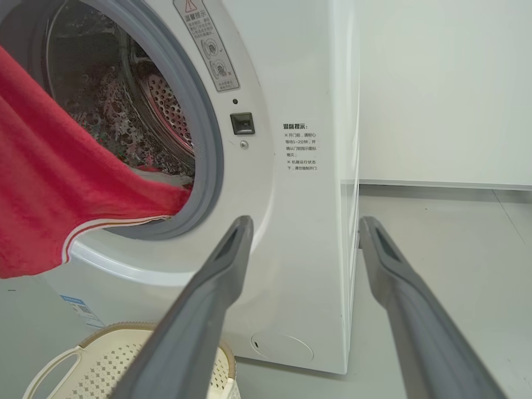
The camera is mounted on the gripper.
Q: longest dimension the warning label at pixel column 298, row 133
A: 4.3 cm
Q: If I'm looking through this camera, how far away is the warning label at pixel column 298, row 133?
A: 22.7 cm
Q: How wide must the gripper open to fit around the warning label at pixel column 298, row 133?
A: 2.9 cm
